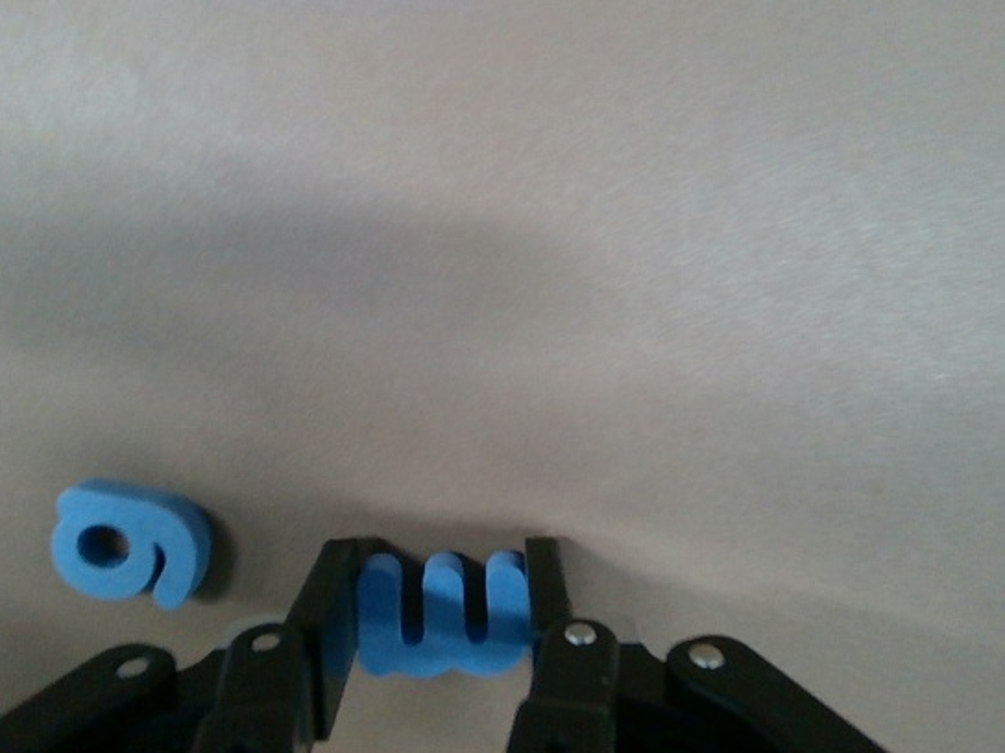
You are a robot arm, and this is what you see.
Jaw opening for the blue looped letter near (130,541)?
0.9 inches, roughly.

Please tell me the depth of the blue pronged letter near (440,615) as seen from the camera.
5.7 inches.

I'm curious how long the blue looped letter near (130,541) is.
Around 1.3 inches, longest side.

